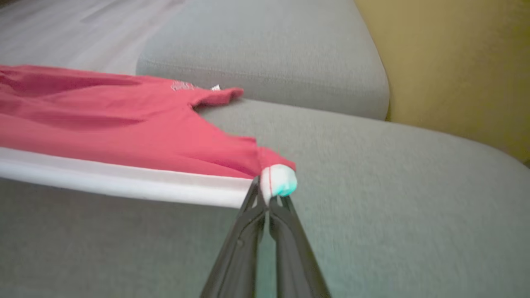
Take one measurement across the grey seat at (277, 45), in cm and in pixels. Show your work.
Actual span ≈ 49.2 cm
Endpoints: (163, 27), (381, 62)
Apparent span = √((381 - 163)² + (62 - 27)²) = 221 px
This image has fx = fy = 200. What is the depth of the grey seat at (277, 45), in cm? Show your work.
Distance = focal length · actual span / apparent span = 200 · 49.2 / 221 = 44.5 cm
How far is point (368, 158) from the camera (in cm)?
23.3
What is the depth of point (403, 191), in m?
0.207
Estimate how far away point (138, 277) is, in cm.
14.1
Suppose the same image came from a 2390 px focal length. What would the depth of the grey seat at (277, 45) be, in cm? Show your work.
Distance = focal length · actual span / apparent span = 2390 · 49.2 / 221 = 532.1 cm
